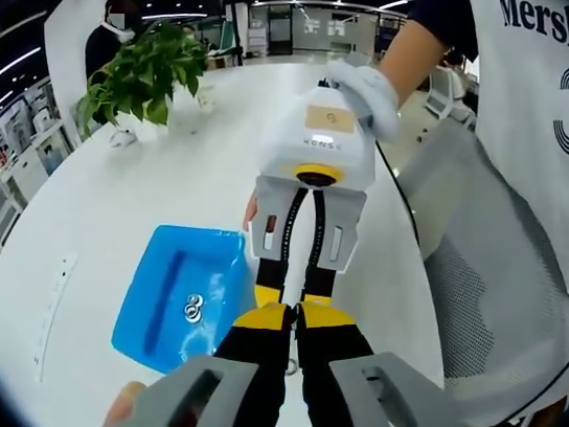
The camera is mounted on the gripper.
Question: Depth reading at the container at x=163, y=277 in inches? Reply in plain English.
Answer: Approximately 9.8 inches.

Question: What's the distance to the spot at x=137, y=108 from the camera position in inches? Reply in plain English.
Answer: Roughly 15.4 inches from the viewpoint.

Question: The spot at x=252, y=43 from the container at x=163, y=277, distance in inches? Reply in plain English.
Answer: The distance is about 265.1 inches.

